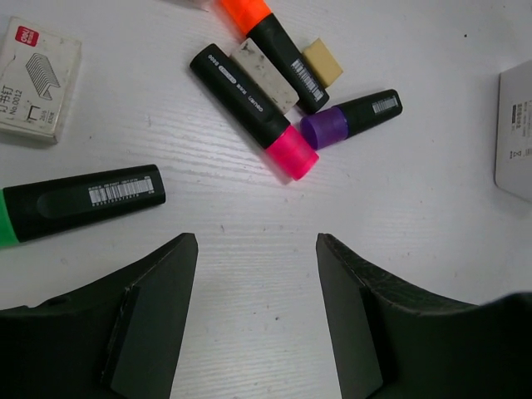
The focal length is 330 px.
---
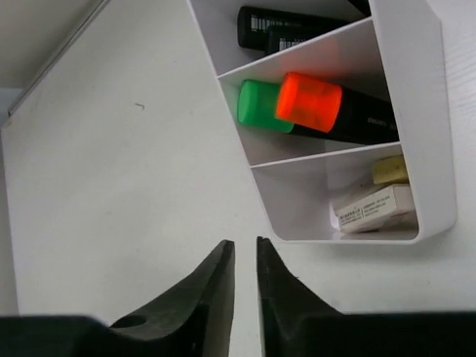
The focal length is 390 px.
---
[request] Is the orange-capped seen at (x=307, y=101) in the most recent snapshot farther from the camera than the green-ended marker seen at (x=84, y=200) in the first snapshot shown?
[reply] Yes.
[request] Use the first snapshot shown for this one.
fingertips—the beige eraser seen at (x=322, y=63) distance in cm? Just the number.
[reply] 16.1
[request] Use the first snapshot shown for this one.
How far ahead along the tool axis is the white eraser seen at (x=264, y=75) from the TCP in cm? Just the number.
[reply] 12.7
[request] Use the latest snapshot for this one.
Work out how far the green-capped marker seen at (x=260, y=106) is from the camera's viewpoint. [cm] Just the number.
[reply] 21.7
